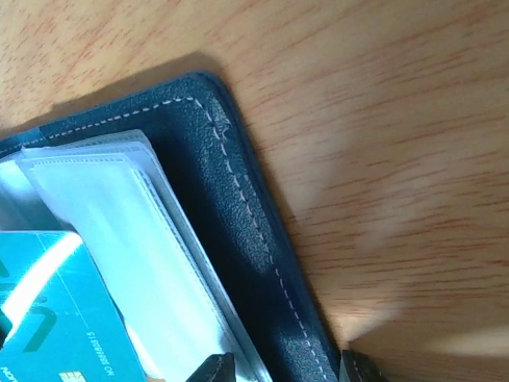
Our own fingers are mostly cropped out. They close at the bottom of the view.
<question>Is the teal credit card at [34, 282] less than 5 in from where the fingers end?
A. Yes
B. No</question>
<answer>A. Yes</answer>
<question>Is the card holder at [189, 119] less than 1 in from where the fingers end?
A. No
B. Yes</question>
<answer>A. No</answer>
